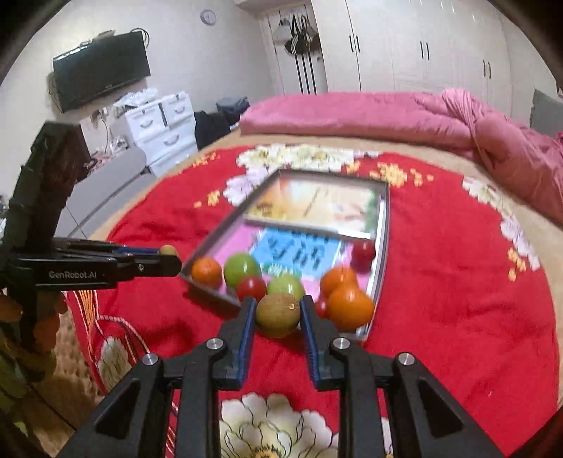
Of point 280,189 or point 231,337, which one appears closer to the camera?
point 231,337

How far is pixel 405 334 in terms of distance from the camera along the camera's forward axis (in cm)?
17.5

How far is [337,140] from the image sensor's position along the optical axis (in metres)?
0.625

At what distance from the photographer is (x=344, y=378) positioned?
0.203 feet

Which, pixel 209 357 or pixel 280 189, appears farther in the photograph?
pixel 280 189

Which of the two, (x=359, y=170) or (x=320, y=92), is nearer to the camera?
(x=359, y=170)

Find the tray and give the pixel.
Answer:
(384,226)

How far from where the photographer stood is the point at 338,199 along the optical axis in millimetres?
349

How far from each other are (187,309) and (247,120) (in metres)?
0.803

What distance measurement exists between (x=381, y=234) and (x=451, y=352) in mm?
178

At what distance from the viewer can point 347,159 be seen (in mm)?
464

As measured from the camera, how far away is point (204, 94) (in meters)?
1.764

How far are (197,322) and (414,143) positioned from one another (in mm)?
775

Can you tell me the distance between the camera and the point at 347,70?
1767 mm

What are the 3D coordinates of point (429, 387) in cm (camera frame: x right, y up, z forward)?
(5.0, -4.6, 4.7)

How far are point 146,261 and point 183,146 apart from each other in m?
1.556

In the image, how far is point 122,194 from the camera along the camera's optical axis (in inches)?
39.06

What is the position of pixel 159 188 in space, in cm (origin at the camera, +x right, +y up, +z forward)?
(-32.6, 15.8, 50.8)
